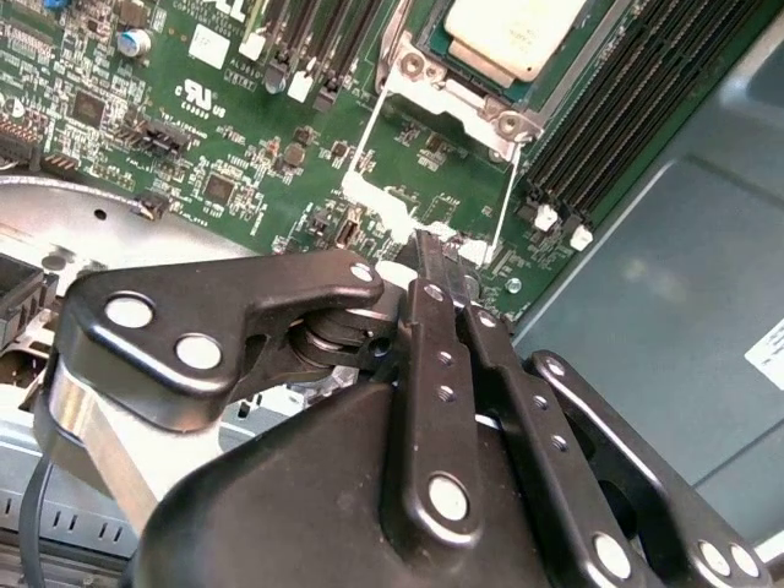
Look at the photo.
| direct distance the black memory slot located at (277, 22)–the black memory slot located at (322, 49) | 1.9 cm |
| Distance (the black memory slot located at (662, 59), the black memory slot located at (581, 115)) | 3.6 cm |
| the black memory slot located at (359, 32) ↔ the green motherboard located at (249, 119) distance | 5.7 cm |
